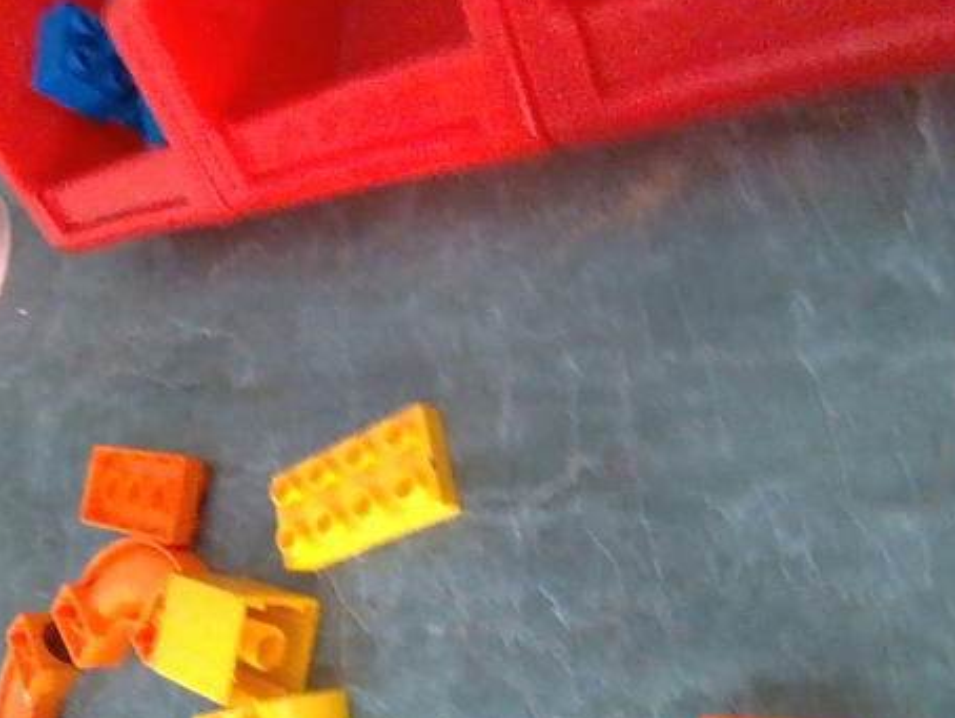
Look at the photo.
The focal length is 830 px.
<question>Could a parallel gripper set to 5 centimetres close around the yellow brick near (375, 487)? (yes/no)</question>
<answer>yes</answer>
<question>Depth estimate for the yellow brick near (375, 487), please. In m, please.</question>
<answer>0.241</answer>
